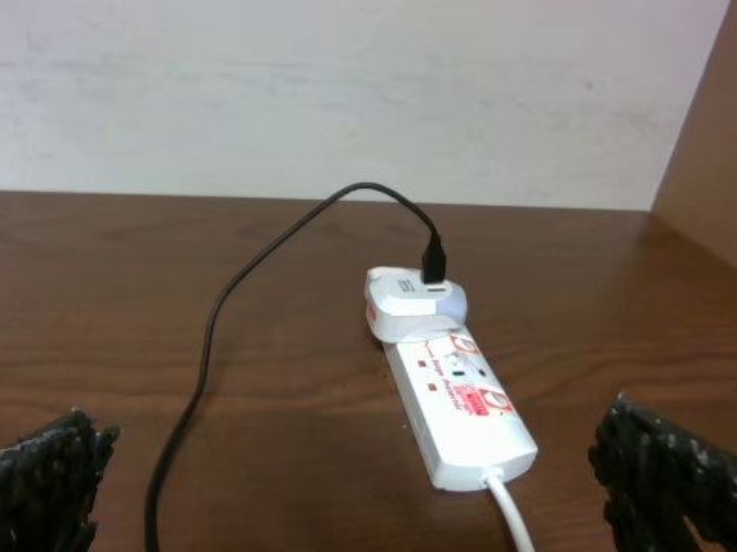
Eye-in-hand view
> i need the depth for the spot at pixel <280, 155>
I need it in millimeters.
577 millimeters
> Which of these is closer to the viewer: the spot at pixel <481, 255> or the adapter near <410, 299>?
the adapter near <410, 299>
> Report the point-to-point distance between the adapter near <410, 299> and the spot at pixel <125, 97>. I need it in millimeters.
389 millimeters
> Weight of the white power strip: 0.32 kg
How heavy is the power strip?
The power strip weighs 0.32 kg.
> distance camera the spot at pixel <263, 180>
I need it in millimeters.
588 millimeters
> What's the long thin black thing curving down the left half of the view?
A black cable
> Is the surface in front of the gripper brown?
Yes, it's a brown wood-grain surface.
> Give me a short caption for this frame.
Power strip on a wooden surface
